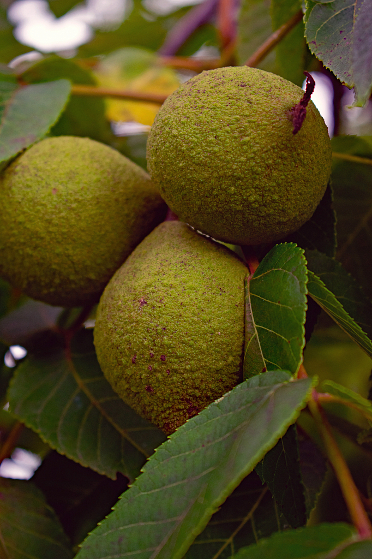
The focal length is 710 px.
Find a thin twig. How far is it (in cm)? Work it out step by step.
Position in the image: (117, 94)
Edge pixels: (71, 88), (166, 98)
Apparent size = sqrt((166 - 71)^2 + (98 - 88)^2) = 96 px
Real size: about 3.6 cm
Depth = focal length * real size / apparent size = 710 * 3.6 / 96 = 26.6 cm
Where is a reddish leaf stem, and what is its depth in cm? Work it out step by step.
Position in the image: (274, 40)
Edge pixels: (245, 65), (301, 12)
Apparent size = sqrt((301 - 245)^2 + (65 - 12)^2) = 77 px
Real size: about 2.5 cm
Depth = focal length * real size / apparent size = 710 * 2.5 / 77 = 23.1 cm
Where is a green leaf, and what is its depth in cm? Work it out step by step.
Position in the image: (81, 410)
Edge pixels: (24, 361), (142, 464)
Apparent size = sqrt((142 - 24)^2 + (464 - 361)^2) = 157 px
Real size: about 5.1 cm
Depth = focal length * real size / apparent size = 710 * 5.1 / 157 = 23.1 cm
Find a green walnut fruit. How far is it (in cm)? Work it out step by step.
Position in the image: (173, 325)
Edge pixels: (158, 426), (188, 228)
Apparent size = sqrt((188 - 158)^2 + (426 - 228)^2) = 200 px
Real size: about 5.3 cm
Depth = focal length * real size / apparent size = 710 * 5.3 / 200 = 18.8 cm
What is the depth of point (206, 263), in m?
0.194
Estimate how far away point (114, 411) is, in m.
0.232
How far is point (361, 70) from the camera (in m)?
0.173
